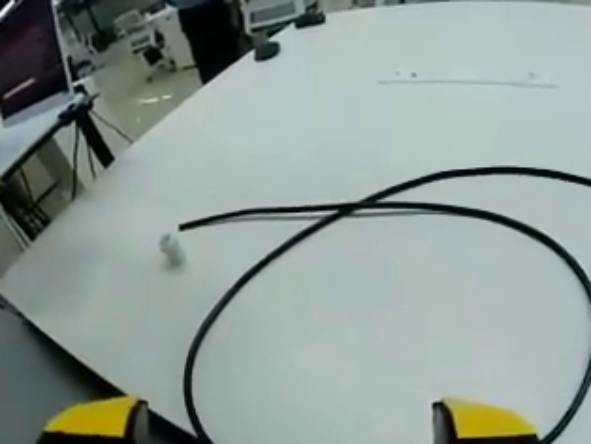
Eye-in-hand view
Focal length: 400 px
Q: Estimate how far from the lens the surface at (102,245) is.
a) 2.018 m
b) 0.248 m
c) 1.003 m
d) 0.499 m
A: d
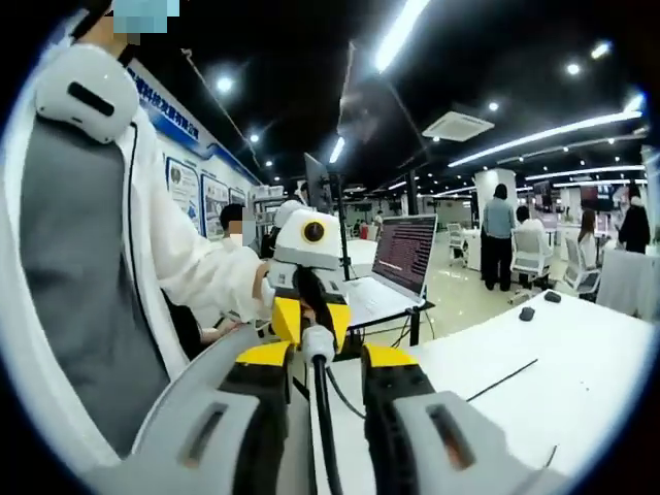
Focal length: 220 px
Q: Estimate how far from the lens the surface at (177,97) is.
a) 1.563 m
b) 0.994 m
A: a
